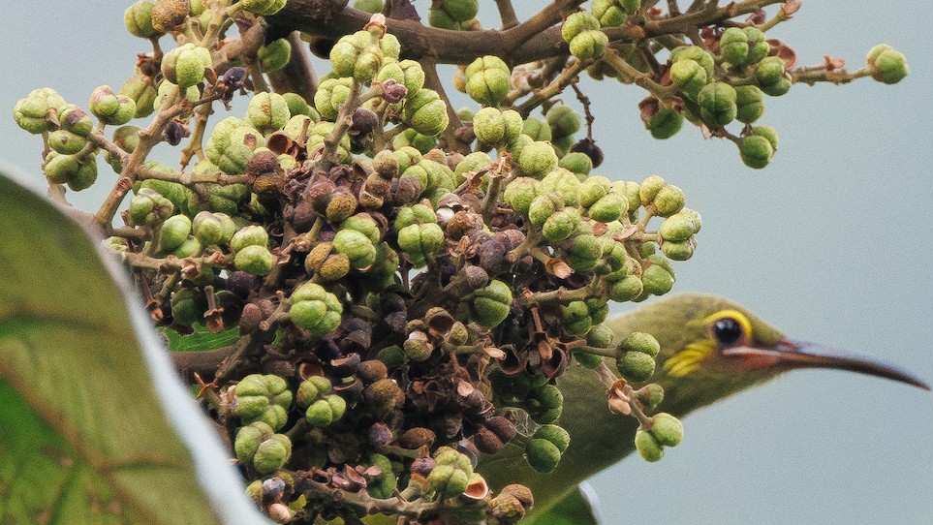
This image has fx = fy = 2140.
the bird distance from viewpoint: 16 inches.
